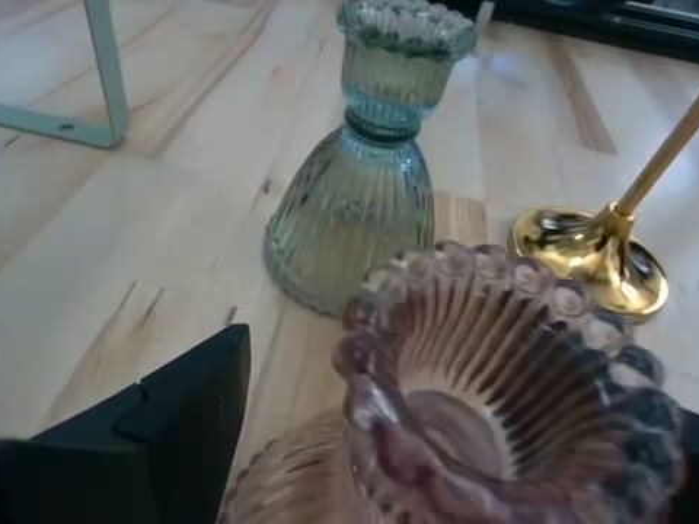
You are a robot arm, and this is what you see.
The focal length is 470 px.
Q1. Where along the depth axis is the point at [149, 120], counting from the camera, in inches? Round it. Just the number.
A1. 10

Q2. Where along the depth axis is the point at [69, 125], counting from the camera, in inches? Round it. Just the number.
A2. 9

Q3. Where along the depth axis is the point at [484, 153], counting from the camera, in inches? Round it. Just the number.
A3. 11

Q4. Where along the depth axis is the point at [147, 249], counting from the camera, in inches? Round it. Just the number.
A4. 7

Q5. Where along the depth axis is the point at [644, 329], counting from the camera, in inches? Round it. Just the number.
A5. 8

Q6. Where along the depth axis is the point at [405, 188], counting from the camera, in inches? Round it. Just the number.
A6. 6

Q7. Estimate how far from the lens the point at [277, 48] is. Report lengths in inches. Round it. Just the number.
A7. 13

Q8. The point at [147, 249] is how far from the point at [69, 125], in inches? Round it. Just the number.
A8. 4

